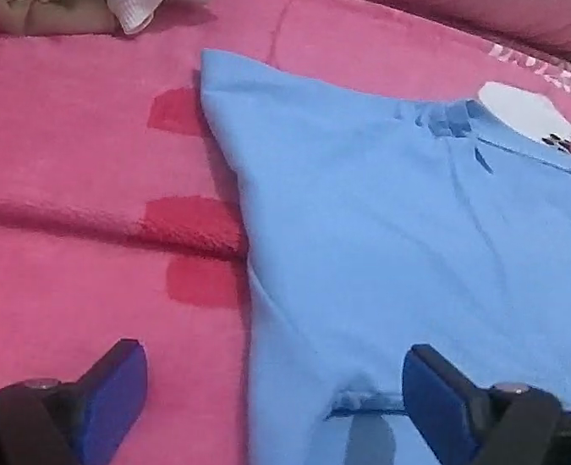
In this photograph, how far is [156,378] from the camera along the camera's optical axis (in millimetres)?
155

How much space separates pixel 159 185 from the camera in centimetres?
21.5

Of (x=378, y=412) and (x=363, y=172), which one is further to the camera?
(x=363, y=172)

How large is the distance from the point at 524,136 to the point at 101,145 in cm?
28.5

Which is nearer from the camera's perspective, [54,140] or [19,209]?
[19,209]

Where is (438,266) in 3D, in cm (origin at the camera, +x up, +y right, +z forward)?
(-1.3, 5.8, 23.3)

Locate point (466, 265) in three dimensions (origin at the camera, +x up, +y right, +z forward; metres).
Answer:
(-0.013, 0.072, 0.243)

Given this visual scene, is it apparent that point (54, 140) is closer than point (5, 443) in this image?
No

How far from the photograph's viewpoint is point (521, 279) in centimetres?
25.2

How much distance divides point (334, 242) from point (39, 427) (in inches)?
5.71

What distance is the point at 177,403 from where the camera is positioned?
0.151m

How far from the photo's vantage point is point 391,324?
0.636 feet

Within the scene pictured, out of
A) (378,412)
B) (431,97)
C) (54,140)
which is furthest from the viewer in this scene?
(431,97)

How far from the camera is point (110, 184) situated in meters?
0.205

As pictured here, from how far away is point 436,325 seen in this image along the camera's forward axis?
0.203 metres

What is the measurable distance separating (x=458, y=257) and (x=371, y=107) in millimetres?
116

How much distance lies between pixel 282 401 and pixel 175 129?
0.446 ft

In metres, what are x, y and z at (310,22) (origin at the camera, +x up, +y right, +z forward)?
(0.141, 0.017, 0.407)

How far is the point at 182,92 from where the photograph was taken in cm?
27.9

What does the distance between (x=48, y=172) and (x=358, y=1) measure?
0.355m

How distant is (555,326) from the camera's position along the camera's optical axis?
0.235 metres

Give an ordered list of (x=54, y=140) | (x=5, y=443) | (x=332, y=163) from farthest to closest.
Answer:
1. (x=332, y=163)
2. (x=54, y=140)
3. (x=5, y=443)

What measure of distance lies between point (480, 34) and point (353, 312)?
457 mm
